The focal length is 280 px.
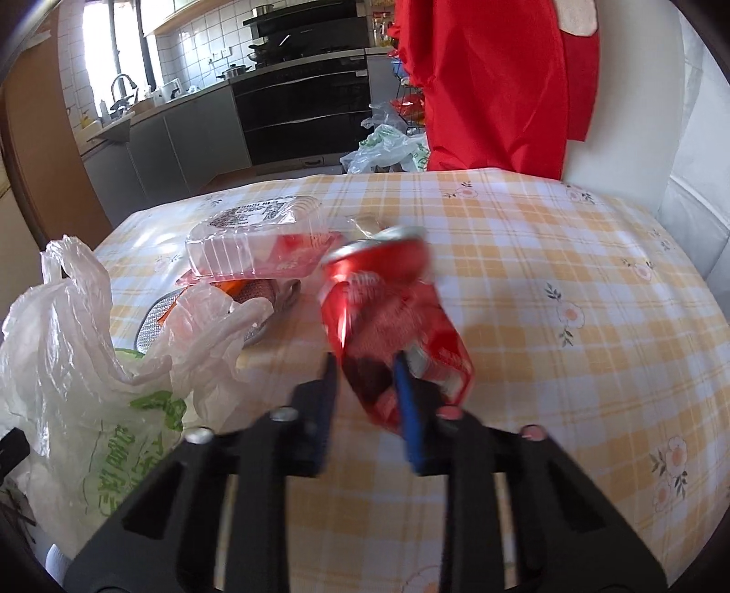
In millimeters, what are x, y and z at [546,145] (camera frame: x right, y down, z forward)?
(274, -222, 316)

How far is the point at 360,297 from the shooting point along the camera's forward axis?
0.115 meters

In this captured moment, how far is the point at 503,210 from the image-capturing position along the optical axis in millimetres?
316

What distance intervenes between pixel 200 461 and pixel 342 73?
6.030ft

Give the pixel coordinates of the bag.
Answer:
(91, 365)

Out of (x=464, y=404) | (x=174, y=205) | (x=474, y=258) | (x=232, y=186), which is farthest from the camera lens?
(x=232, y=186)

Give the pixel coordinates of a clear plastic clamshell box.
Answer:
[256,237]

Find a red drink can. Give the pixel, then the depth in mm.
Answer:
(392,297), 121 mm

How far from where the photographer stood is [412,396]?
87mm

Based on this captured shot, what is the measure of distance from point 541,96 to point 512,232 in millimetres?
217

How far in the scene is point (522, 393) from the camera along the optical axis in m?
0.159

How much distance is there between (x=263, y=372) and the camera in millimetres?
192

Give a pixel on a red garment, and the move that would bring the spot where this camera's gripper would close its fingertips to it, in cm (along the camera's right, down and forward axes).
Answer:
(493, 82), offset (17.4, -32.4, 14.5)

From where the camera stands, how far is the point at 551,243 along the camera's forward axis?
10.33 inches

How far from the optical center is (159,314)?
8.76 inches

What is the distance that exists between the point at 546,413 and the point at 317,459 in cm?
15.9

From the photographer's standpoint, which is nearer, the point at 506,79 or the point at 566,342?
the point at 566,342

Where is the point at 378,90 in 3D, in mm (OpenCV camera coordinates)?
(73, -1195, 1349)

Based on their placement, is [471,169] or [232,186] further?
[232,186]

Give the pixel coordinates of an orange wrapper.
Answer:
[227, 287]

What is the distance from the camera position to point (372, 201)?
13.84 inches

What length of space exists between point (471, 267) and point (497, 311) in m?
0.055
